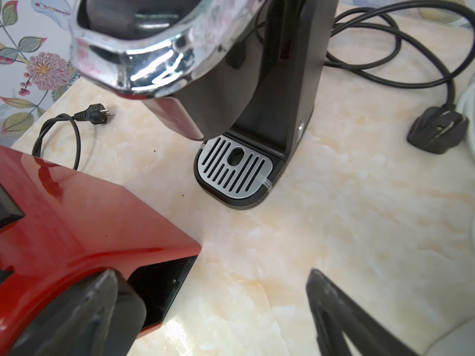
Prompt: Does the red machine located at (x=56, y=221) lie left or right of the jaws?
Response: Left.

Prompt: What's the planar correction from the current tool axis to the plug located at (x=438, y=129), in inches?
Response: Right: 9.8 in, then up: 1.1 in.

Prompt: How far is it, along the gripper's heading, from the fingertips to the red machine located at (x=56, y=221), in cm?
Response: Around 4.0 cm.

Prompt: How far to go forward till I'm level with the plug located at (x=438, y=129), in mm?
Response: Around 155 mm.

